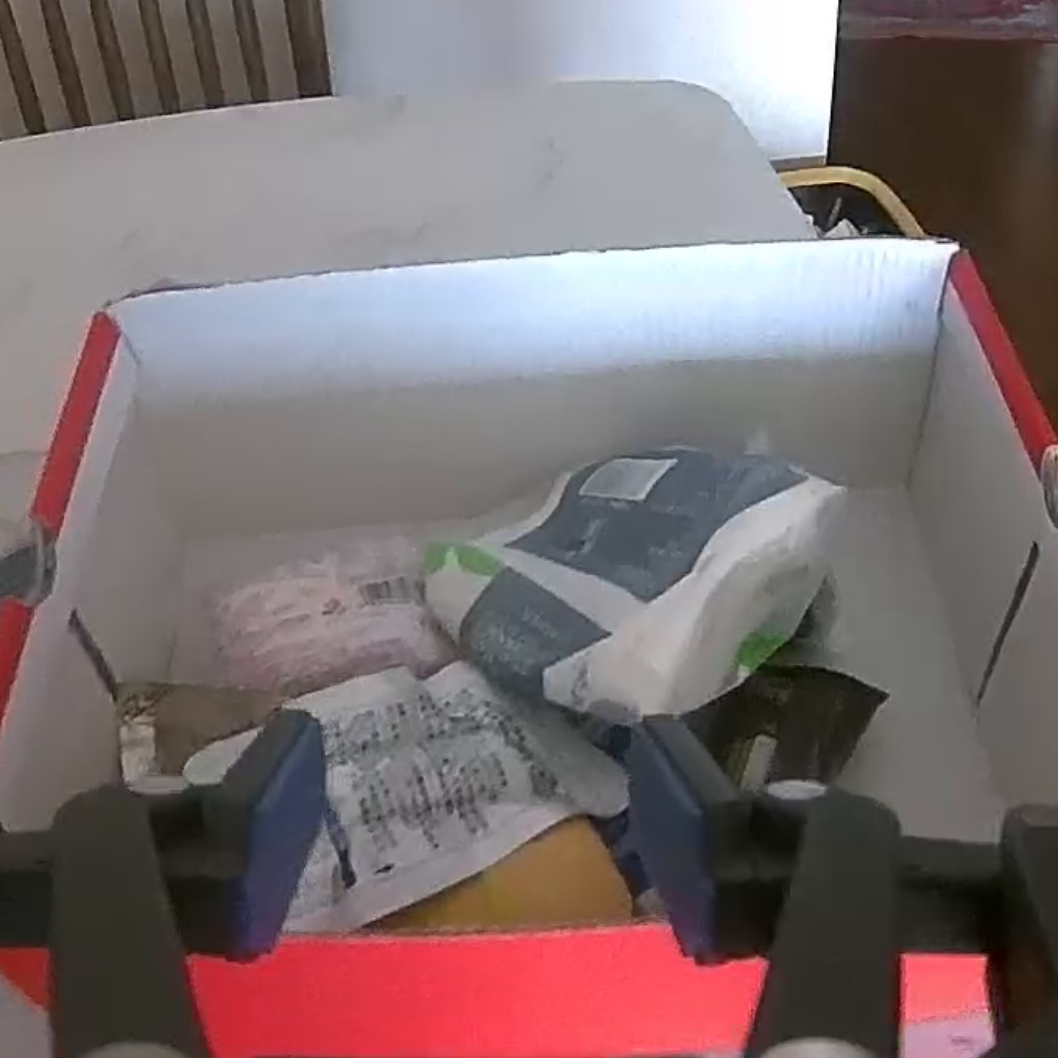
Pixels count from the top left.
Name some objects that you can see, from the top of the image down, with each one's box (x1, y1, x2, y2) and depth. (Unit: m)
1. white and blue package: [425, 447, 841, 721], 0.315 m
2. white printed packet: [185, 664, 628, 933], 0.281 m

